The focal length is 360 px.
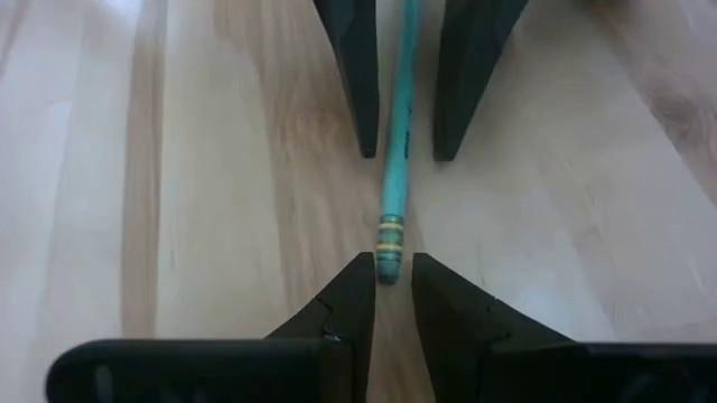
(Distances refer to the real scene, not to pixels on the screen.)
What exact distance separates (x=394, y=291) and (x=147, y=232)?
8.9cm

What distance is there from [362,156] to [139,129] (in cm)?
9.3

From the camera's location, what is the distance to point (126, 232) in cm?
12.8

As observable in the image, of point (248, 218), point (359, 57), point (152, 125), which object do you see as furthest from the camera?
point (152, 125)

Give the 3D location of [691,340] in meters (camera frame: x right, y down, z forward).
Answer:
(0.087, 0.036, 0.094)

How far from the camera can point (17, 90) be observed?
164mm

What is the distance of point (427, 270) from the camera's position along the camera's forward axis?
9.2 centimetres

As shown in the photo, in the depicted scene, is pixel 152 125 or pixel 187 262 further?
pixel 152 125

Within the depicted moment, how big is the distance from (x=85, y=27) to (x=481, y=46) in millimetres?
189

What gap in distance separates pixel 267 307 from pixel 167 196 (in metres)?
0.058

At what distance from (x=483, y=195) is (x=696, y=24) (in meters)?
0.106

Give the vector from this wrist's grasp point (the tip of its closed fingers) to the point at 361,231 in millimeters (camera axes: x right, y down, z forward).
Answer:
(-10, -10, 8)

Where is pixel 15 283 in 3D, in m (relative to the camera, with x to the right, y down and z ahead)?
(-0.120, 0.028, 0.126)

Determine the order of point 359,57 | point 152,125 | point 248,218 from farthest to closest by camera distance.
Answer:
point 152,125
point 248,218
point 359,57

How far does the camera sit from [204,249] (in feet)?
0.400

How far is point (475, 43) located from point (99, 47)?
6.75 inches

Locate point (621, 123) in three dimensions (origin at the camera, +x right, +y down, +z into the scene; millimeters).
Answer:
(88, -27, 121)

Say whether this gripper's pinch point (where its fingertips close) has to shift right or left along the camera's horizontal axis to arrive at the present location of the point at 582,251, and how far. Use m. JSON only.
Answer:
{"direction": "right", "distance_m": 0.055}

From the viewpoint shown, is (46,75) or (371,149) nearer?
(371,149)

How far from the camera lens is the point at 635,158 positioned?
0.379 ft

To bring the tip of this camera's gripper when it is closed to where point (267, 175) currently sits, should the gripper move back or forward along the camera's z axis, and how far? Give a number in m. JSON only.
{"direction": "forward", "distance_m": 0.021}

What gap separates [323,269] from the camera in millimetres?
114

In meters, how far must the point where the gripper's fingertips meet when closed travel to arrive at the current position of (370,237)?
0.013

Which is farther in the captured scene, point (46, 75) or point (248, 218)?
point (46, 75)

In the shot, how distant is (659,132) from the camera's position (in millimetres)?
118

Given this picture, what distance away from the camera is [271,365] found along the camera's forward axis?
0.036 meters

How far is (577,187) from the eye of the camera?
0.374 ft
